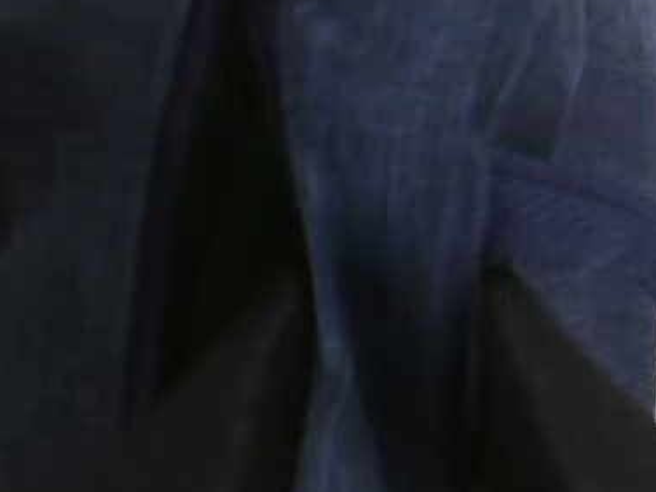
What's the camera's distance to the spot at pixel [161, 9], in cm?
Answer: About 11.0 cm.
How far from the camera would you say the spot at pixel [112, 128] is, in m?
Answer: About 0.111 m.
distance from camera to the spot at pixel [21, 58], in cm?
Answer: About 11.2 cm.
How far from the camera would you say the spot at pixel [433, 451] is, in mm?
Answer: About 119 mm.
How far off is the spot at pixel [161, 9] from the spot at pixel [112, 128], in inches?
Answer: About 0.6 in.
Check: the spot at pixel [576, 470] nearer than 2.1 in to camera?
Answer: No.
